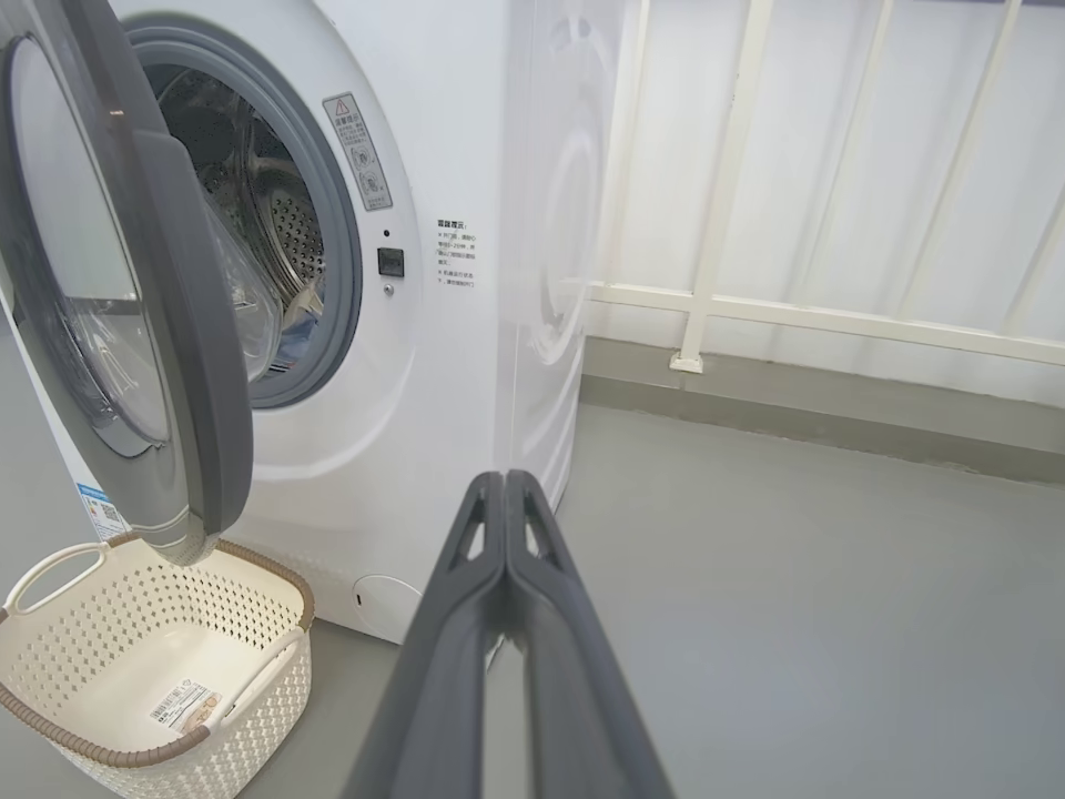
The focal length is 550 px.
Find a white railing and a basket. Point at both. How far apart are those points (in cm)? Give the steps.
White railing: pixel (696, 303), depth ≈ 113.1 cm
Basket: pixel (149, 667), depth ≈ 59.6 cm
Offset across the image ≈ 95.0 cm
Depth offset = 113.1 − 59.6 = 53.5 cm
Distance = √(offset across the image² + depth offset²) = √(95.0² + 53.5²) = 109.0 cm
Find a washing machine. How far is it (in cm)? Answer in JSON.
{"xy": [371, 264], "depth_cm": 42.2}
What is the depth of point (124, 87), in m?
0.23
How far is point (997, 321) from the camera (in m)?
0.99
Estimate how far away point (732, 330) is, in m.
1.24
